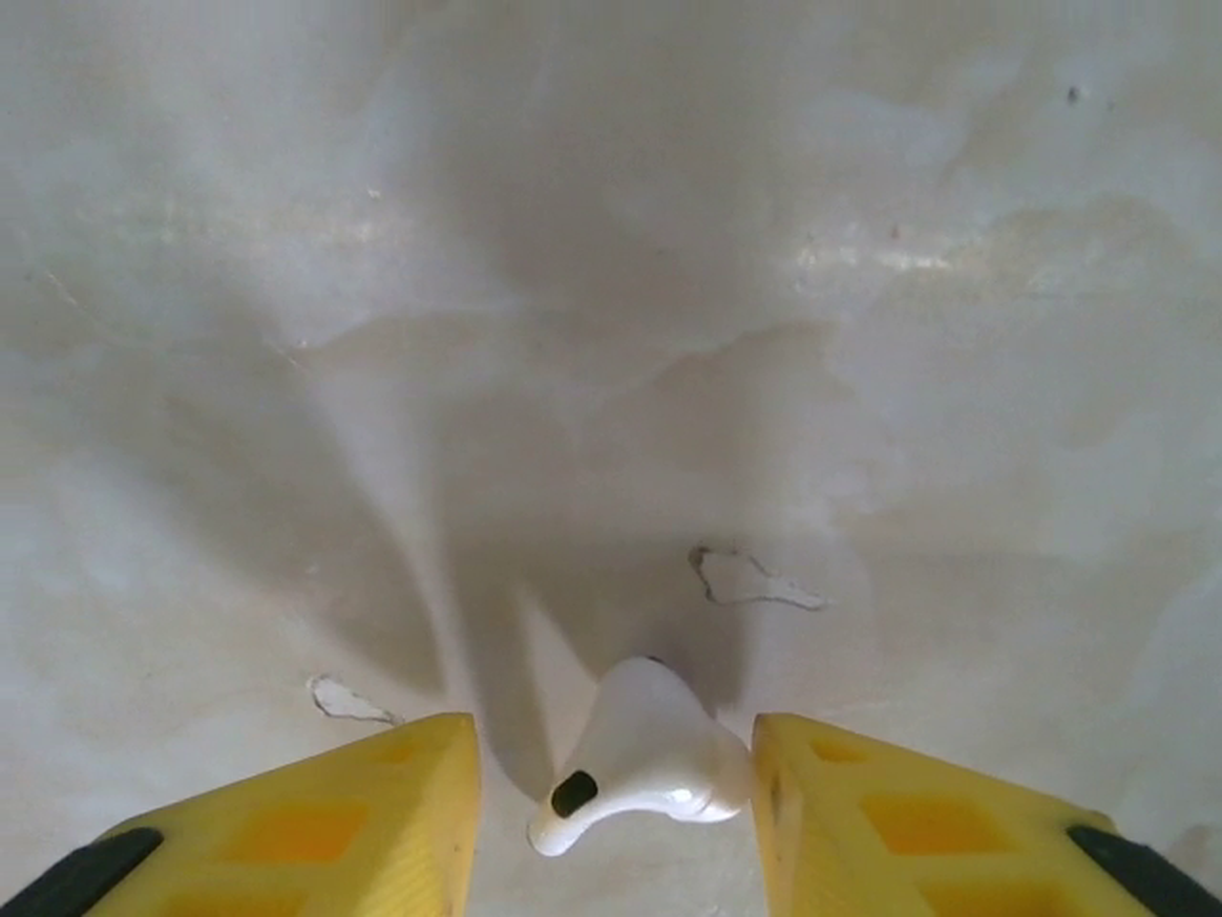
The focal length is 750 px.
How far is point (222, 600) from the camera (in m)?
0.091
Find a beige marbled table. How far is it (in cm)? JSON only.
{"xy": [611, 285], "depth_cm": 7.7}
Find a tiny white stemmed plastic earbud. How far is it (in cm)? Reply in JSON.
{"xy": [646, 757], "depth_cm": 8.3}
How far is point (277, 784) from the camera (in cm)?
7.2
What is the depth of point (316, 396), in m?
0.082
